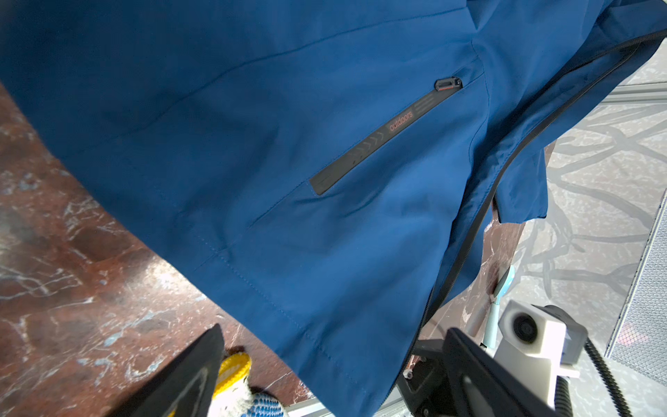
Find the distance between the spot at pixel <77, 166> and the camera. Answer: 9.4 centimeters
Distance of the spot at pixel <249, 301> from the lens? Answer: 14.5 centimeters
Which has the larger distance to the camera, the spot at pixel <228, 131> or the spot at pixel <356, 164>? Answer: the spot at pixel <356, 164>
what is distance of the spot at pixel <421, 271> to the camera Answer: 20.6 centimeters
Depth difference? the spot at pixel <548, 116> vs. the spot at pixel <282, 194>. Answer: 15.7 centimeters
